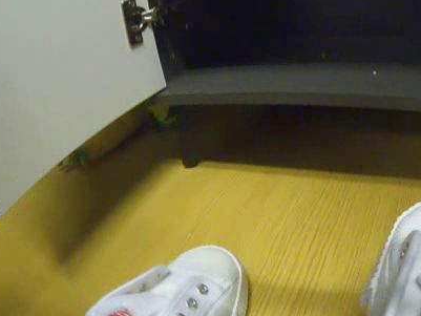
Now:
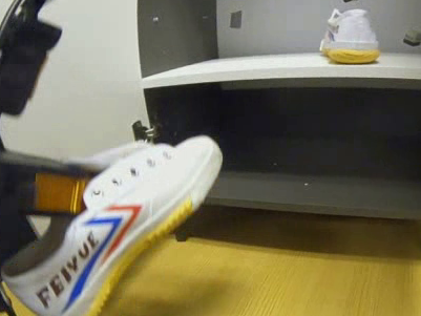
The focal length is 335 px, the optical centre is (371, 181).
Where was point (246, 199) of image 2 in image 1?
[287, 92]
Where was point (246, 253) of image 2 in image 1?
[280, 180]
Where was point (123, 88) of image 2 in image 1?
out of view
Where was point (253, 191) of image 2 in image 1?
[297, 82]
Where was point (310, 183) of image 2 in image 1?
[380, 73]
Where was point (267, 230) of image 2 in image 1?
[308, 149]
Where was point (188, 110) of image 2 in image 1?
[206, 0]
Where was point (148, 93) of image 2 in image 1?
out of view
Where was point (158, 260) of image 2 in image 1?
[156, 196]
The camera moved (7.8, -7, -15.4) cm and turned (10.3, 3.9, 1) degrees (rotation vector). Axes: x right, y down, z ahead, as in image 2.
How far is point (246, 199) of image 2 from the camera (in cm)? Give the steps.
In image 1: (287, 92)
Lens distortion: too large to triangulate
Depth ≈ 46.2 cm
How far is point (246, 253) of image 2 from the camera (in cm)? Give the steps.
In image 1: (280, 180)
Lens distortion: too large to triangulate
Depth ≈ 53.4 cm
